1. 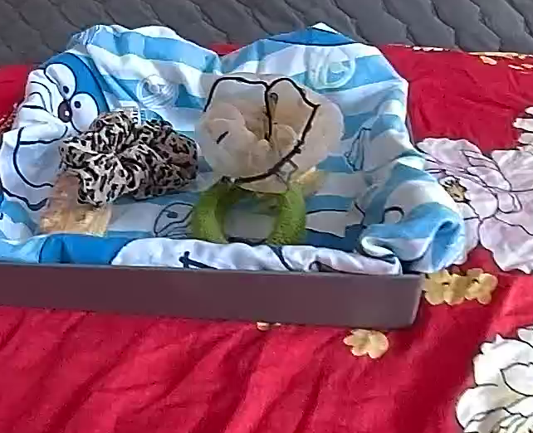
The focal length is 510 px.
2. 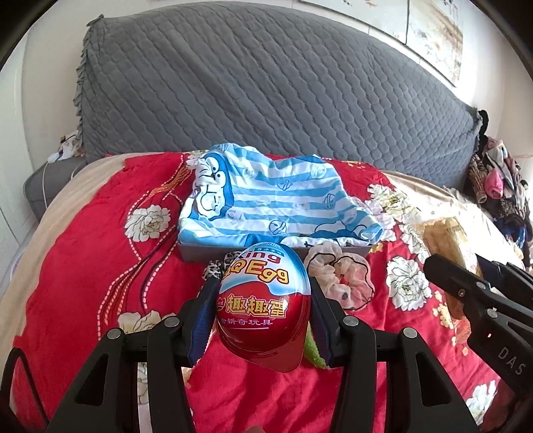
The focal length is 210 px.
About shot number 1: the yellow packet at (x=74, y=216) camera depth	29.6 cm.
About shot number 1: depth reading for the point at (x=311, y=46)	37.6 cm.
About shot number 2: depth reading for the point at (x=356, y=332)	6.7 cm.
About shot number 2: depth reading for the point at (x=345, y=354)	6.2 cm.
